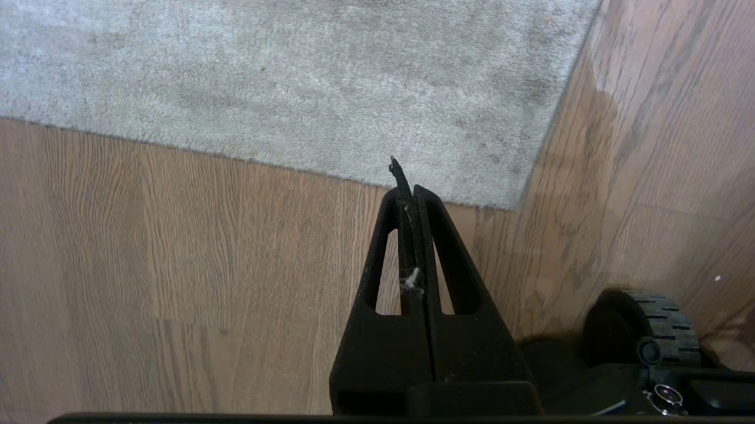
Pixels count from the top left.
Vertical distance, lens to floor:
470 millimetres.
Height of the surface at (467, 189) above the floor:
18 millimetres.
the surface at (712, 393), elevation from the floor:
212 millimetres.
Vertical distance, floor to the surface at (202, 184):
0 millimetres.
